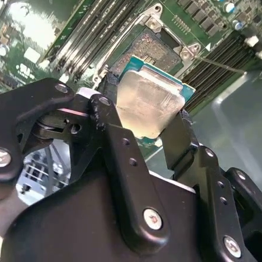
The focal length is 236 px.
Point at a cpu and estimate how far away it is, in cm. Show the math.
Position in the image: (148, 103)
Opposite edges: (117, 85), (174, 117)
Span in pixels = √((174 - 117)² + (117 - 85)²) = 65 px
Actual span ≈ 4.1 cm
Depth = focal length · actual span / span in pixels = 236 · 4.1 / 65 = 14.9 cm
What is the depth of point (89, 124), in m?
0.107
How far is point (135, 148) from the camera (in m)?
0.086
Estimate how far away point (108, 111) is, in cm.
10.7
